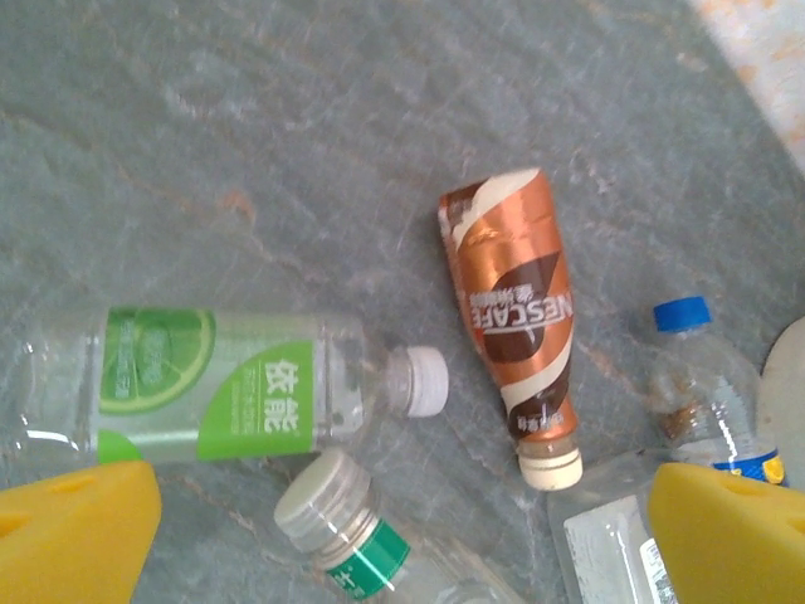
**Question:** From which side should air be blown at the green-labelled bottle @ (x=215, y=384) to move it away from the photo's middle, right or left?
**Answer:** Right.

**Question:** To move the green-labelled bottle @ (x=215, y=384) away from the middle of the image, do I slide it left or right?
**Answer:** Left.

